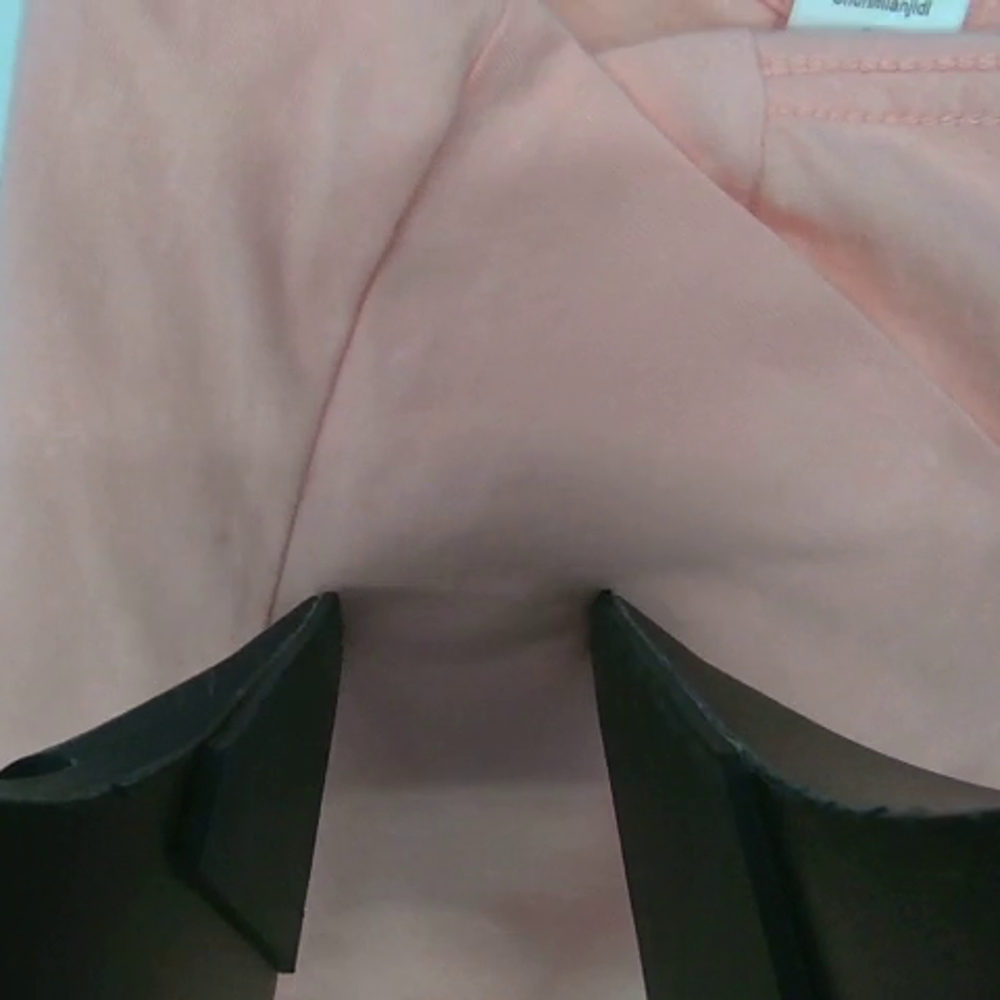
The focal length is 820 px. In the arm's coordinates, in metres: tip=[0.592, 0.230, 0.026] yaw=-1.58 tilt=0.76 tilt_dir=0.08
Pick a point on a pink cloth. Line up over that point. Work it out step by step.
Pink cloth: pixel (461, 313)
Spot straight below the gripper: (464, 609)
Error right in the image ≈ 0.000 m
Error up in the image ≈ 0.053 m
Image right, in the arm's axes = (cos(yaw), sin(yaw)) = (cos(-1.58), sin(-1.58)) = (-0.009, -1.000)
Image up, in the arm's axes = (-sin(yaw), cos(yaw)) = (1.000, -0.009)
Move = error right × image right + error up × image up = 0.000 × (-0.009, -1.000) + 0.053 × (1.000, -0.009) = (0.053, 0.000) m
Target = tip + move = (0.592, 0.230) + (0.053, 0.000) = (0.645, 0.230) m
Distance to move = √(0.053² + 0.000²) = 0.053 m
Lined up before moving (within 0.02 m)? 0.053 ≥ 0.02, so no
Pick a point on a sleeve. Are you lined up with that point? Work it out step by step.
Sleeve: pixel (215, 161)
Spot straight below the gripper: (464, 609)
Error right in the image ≈ -0.043 m
Error up in the image ≈ 0.080 m
Image right, in the arm's axes = (cos(yaw), sin(yaw)) = (cos(-1.58), sin(-1.58)) = (-0.009, -1.000)
Image up, in the arm's axes = (-sin(yaw), cos(yaw)) = (1.000, -0.009)
Move = error right × image right + error up × image up = -0.043 × (-0.009, -1.000) + 0.080 × (1.000, -0.009) = (0.080, 0.042) m
Target = tip + move = (0.592, 0.230) + (0.080, 0.042) = (0.672, 0.272) m
Distance to move = √(0.080² + 0.042²) = 0.090 m
Lined up (within 0.02 m)? 0.090 ≥ 0.02, so no
